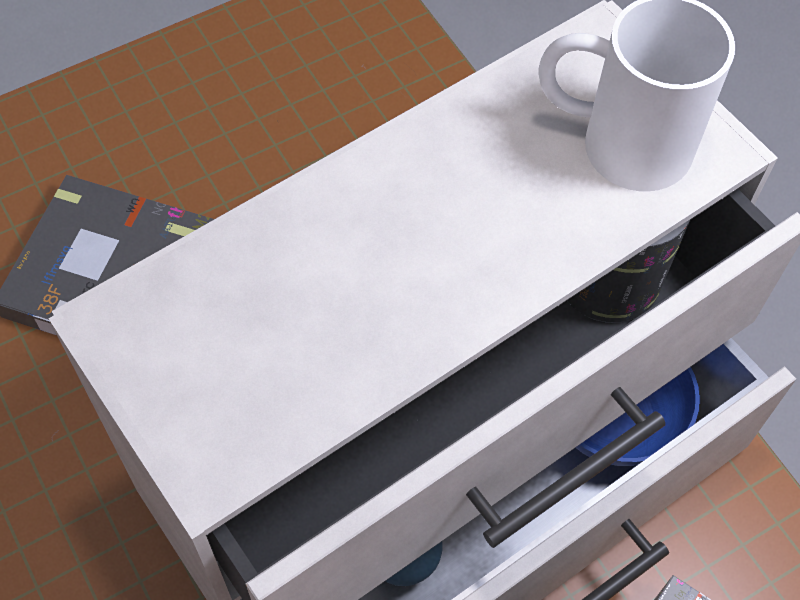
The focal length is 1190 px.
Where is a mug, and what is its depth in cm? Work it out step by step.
Location: (639, 109)
Edge pixels: (587, 130), (731, 33)
Apparent size = √((731 − 587)² + (130 − 33)²) = 174 px
True size ≈ 10.4 cm
Distance from the camera = focal length × true size / apparent size = 1190 × 10.4 / 174 = 71.1 cm
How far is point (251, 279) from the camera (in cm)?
69.6
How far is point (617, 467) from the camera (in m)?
0.935
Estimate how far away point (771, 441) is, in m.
1.771
